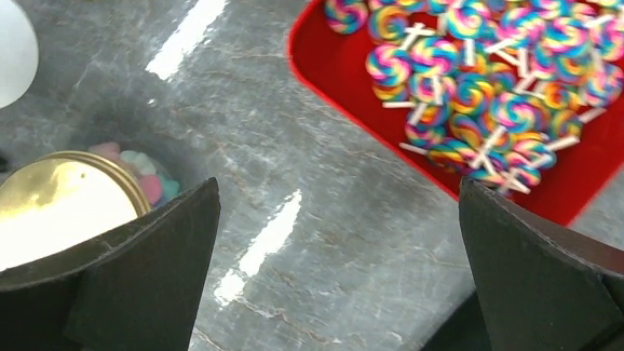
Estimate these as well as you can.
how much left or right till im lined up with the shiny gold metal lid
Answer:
left by 13.7 centimetres
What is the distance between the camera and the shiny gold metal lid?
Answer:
about 21.4 centimetres
